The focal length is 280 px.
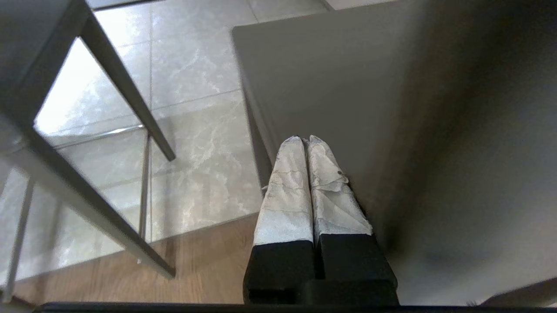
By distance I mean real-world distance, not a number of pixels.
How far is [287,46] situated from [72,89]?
55.51 inches

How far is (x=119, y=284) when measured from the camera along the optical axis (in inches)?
30.55

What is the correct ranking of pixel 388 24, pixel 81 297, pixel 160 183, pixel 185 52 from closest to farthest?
1. pixel 388 24
2. pixel 81 297
3. pixel 160 183
4. pixel 185 52

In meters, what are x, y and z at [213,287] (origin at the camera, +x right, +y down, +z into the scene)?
(-0.181, 0.344, 0.762)

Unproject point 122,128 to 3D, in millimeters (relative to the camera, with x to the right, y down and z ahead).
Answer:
(-629, -126, 1119)

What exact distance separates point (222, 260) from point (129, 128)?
26.84 inches

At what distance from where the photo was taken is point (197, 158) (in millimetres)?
1040

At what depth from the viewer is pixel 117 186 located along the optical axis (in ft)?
3.19

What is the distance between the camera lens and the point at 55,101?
1.29m

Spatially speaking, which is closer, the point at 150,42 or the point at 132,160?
the point at 132,160

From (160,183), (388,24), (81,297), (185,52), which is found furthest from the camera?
(185,52)

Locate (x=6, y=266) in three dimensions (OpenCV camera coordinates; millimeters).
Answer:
(-804, 312, 817)

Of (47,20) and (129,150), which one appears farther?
(129,150)

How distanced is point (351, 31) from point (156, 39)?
1.52 meters

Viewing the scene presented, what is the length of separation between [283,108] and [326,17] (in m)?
0.21

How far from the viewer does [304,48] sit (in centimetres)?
36.8

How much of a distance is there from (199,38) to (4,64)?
129.9 centimetres

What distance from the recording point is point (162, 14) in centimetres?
176.4

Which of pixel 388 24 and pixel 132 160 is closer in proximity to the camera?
pixel 388 24

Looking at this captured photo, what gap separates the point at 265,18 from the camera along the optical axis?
1.66 metres

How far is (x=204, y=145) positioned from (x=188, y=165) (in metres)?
0.10

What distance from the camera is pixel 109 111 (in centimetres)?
122.9

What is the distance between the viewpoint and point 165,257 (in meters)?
0.82
